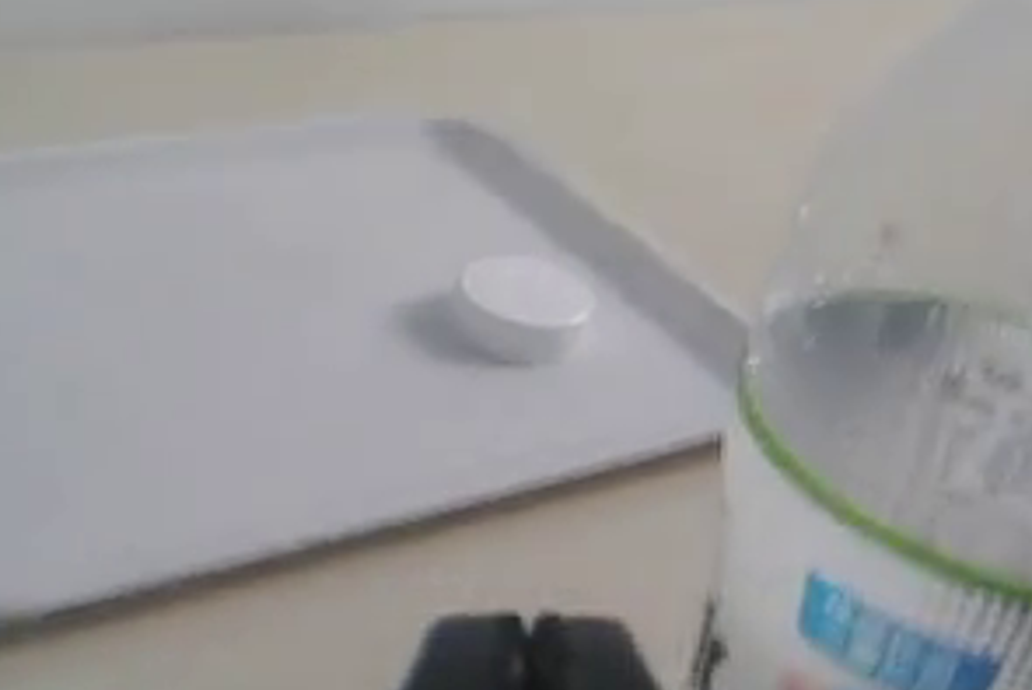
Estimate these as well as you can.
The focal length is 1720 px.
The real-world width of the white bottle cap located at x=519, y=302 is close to 4.2 cm.
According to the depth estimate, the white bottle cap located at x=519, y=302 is 50.7 cm from the camera.
